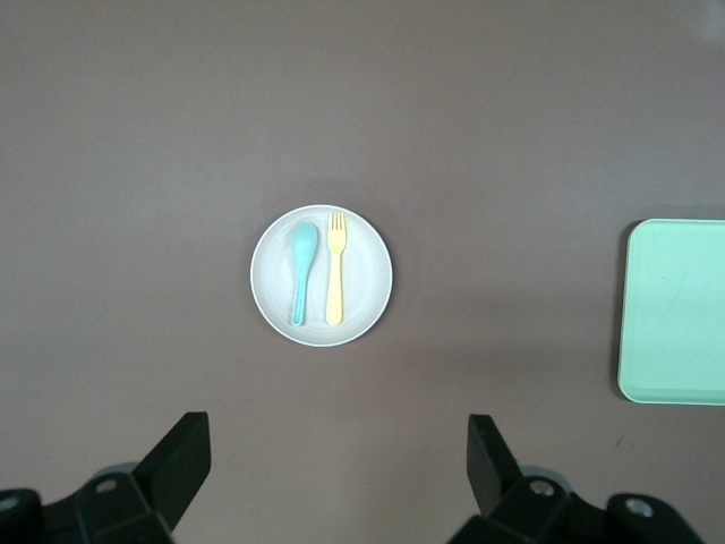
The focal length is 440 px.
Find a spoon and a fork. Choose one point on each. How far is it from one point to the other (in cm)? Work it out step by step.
Spoon: at (306, 232), depth ~ 61.6 cm
Fork: at (335, 226), depth ~ 62.4 cm
Difference in the image plane ~ 4.2 cm
Depth difference = 62.4 - 61.6 = 0.8 cm
Total distance = sqrt(difference in the image plane**2 + depth difference**2) = sqrt(4.2**2 + 0.8**2) = 4.3 cm
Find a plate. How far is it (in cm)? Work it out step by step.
Location: (366, 265)
Edge pixels: (250, 275), (391, 275)
Size in pixels = 391 - 250 = 141 px
Physical size ~ 20.0 cm
Distance from the camera = focal length * physical size / size in pixels = 440 * 20.0 / 141 = 62.4 cm
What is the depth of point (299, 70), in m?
0.61
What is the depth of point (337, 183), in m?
0.62
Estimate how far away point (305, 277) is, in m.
0.63
